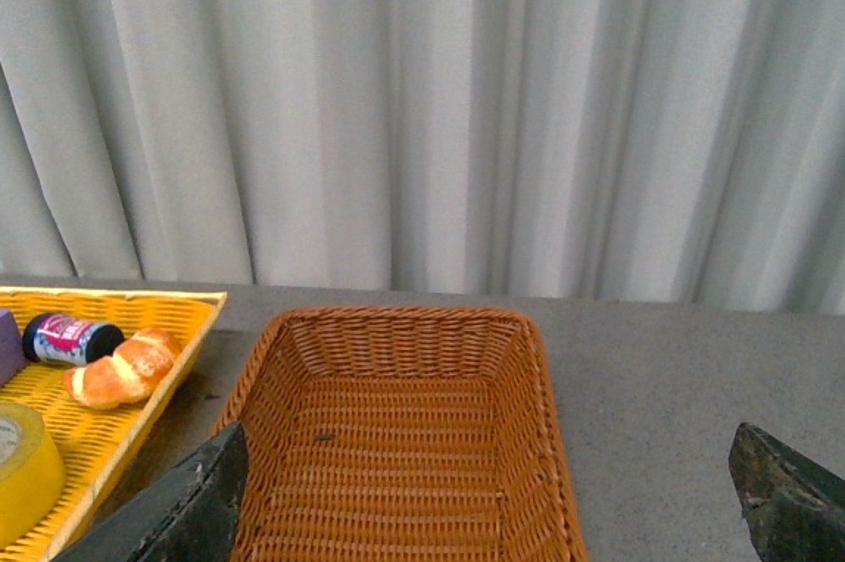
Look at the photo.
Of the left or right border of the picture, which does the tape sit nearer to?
Left
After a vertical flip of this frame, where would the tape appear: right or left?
Left
